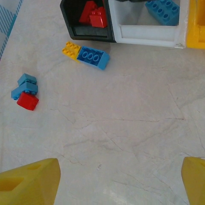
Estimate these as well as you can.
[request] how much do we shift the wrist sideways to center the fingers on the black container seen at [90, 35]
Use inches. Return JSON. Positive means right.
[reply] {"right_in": -2.2}
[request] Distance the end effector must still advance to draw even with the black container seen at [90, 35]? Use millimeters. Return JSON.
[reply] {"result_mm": 284}
